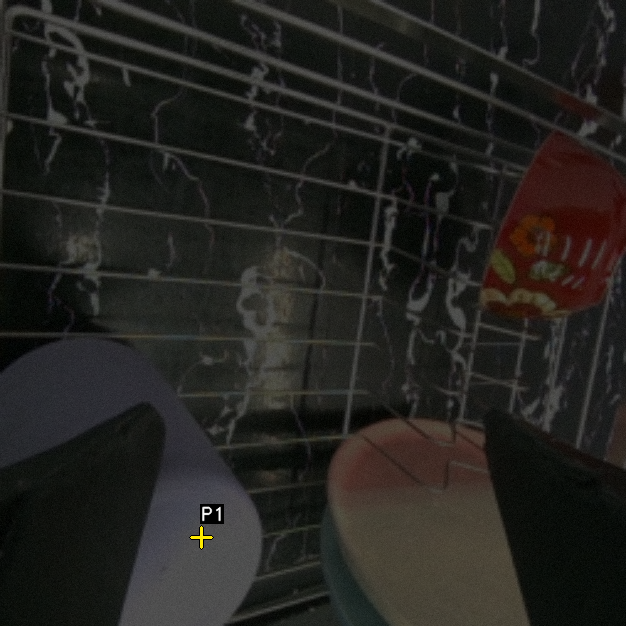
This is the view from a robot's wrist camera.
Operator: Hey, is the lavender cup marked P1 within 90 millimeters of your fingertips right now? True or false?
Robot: True.
